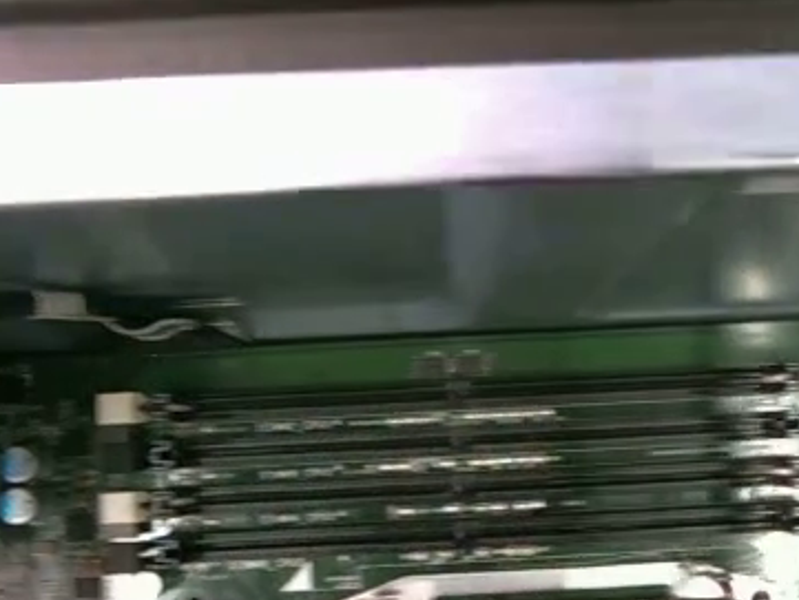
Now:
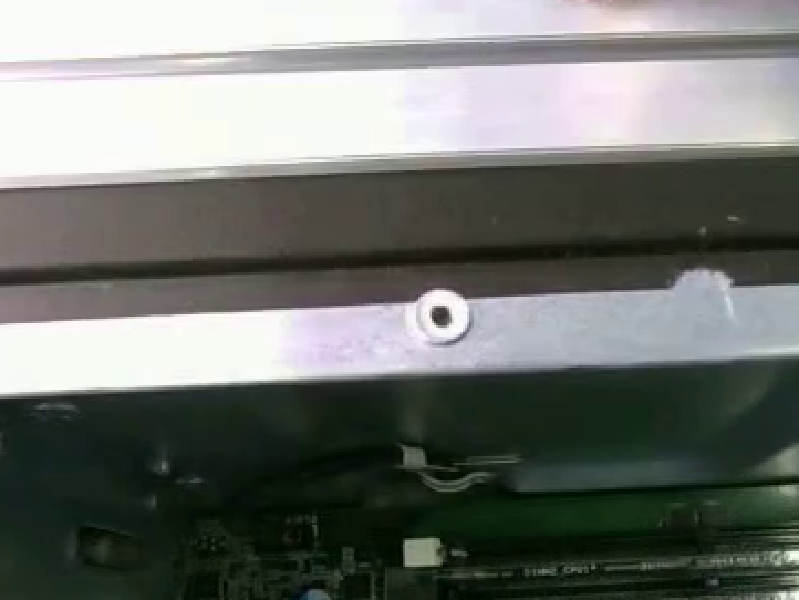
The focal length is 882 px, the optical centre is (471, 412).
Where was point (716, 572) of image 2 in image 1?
[471, 429]
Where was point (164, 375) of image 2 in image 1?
out of view
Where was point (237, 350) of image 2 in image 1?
out of view
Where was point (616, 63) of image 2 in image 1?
out of view
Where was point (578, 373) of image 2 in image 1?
moved
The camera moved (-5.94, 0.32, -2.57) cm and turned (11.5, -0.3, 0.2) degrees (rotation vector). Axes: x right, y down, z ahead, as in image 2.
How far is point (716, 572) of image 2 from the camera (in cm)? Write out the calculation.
Same point in image 1: (471, 429)
Lens distortion: small
Without the rotation = (471, 429) rotated by (-11.5, 0.3, -0.2) degrees = (476, 609)
Disparity in x = 476 - 716 = -240 px
Pixels from centre = 476 - 471 = 5 px
Depth = (focal length * move right - pixels from centre * move ahead) / disparity = (882 * (-5.94) - 5 * (-2.57)) / (-240) = (-5239.08 - (-12.85)) / (-240) = -5226.23 / (-240) = 21.8 cm
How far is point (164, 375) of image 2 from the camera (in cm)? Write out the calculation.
Same point in image 1: out of view, so can't triangulate
Estimated depth: about 7.5 cm
